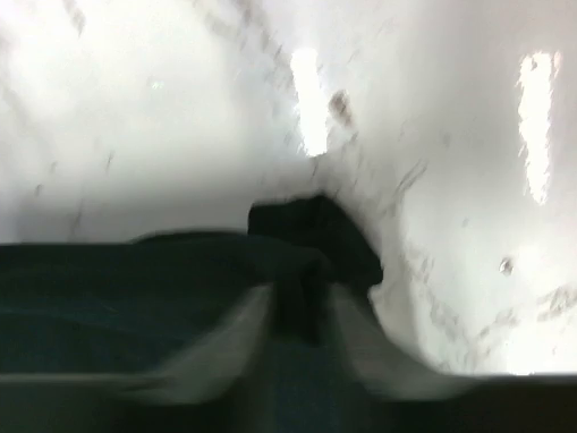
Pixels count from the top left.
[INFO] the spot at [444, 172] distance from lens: 17 centimetres.
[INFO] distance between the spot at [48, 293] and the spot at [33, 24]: 13 centimetres.
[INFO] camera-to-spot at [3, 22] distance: 21 centimetres.
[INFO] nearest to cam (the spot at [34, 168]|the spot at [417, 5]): The spot at [417, 5].
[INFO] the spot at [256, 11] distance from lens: 17 centimetres.
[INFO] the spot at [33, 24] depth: 21 centimetres.
